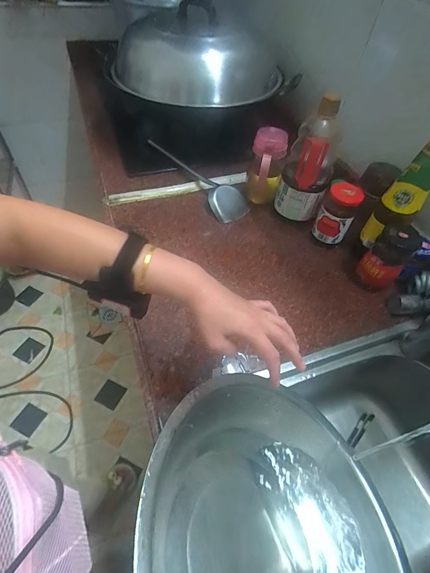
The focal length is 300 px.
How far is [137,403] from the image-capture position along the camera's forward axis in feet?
3.995

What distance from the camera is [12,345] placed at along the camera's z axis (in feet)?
4.472

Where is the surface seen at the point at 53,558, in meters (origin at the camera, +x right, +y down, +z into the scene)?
(-0.143, 0.241, 0.268)

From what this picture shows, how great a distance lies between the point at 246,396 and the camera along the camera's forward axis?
1.362ft

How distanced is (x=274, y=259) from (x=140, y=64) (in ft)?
1.905

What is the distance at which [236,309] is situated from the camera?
12.96 inches

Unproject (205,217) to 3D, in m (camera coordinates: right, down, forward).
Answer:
(-0.022, -0.163, 0.714)

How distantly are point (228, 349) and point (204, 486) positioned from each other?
0.178 metres

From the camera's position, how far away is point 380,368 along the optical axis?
2.014 feet

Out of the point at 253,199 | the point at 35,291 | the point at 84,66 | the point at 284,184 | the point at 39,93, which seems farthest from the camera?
the point at 35,291

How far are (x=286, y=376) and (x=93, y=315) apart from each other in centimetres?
118.9

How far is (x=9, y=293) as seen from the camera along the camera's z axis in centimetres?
146.8

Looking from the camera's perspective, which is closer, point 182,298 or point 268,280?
point 182,298

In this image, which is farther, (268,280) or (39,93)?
(39,93)

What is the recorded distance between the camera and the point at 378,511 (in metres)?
0.384

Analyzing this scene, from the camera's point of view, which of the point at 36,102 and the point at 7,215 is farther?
the point at 36,102

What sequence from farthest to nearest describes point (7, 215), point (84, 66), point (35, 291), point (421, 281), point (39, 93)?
point (35, 291) > point (39, 93) > point (84, 66) > point (421, 281) > point (7, 215)

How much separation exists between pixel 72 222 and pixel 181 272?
122 mm

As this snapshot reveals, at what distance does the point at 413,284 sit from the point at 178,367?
0.482 m

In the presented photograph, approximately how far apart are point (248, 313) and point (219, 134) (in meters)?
0.724

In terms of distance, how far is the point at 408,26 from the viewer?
66.0 cm

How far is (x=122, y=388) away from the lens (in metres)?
1.261

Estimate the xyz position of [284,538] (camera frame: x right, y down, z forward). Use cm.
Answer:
(8.8, 31.9, 38.3)
